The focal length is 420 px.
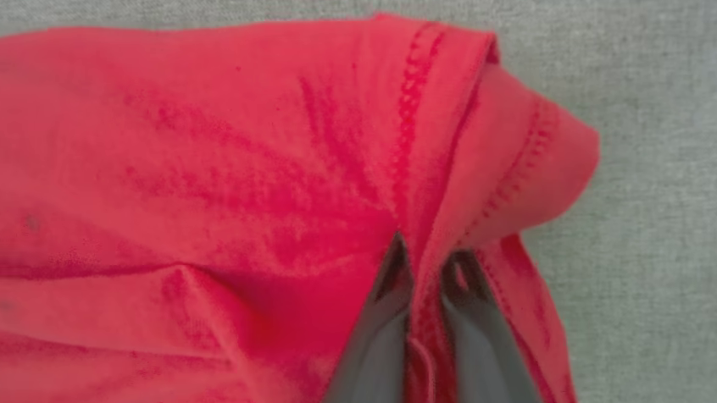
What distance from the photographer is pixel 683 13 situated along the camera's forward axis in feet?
0.390

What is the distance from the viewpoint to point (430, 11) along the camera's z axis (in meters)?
0.134

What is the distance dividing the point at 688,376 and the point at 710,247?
0.157 ft

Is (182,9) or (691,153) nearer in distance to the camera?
(691,153)

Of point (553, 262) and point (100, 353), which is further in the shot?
point (100, 353)

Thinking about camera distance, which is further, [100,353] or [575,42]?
[100,353]

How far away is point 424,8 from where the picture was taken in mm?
135

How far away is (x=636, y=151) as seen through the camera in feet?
0.408

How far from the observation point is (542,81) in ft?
0.419

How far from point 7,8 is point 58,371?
14.3 cm

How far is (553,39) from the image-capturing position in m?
0.127

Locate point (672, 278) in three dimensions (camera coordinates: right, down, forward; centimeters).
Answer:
(10.8, 2.6, 12.7)

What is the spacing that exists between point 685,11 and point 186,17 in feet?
0.540

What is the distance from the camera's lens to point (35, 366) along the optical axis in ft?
0.627

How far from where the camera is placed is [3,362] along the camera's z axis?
0.193 meters

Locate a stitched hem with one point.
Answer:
[410, 100]

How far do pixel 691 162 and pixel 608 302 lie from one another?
55mm

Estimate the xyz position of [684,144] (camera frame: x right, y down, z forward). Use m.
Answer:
(0.106, -0.019, 0.120)
